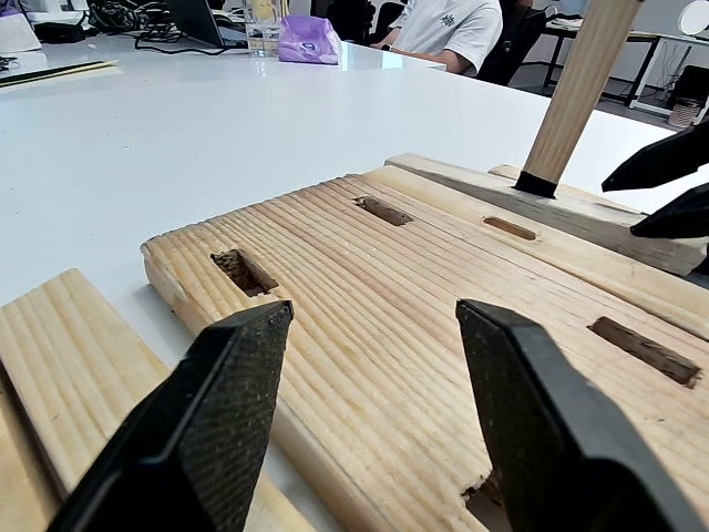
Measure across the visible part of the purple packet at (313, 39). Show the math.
True size ≈ 11.8 cm
Edge pixels: (280, 37), (339, 41)
Size in the image = √((339 − 280)² + (41 − 37)²) = 59 px
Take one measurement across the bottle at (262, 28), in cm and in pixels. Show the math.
True size ≈ 6.8 cm
Edge pixels: (246, 28), (279, 28)
Size in the image = 279 − 246 = 33 px
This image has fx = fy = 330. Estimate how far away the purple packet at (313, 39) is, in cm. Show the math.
Depth = focal length × true size / size in the image = 330 × 11.8 / 59 = 66.0 cm
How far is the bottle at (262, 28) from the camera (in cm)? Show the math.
Depth = focal length × true size / size in the image = 330 × 6.8 / 33 = 68.0 cm
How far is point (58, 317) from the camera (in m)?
0.13
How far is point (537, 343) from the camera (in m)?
0.07
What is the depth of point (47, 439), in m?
0.10
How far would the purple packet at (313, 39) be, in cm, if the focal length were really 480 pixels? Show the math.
Depth = focal length × true size / size in the image = 480 × 11.8 / 59 = 96.0 cm
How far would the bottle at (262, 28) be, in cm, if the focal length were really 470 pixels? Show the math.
Depth = focal length × true size / size in the image = 470 × 6.8 / 33 = 96.8 cm
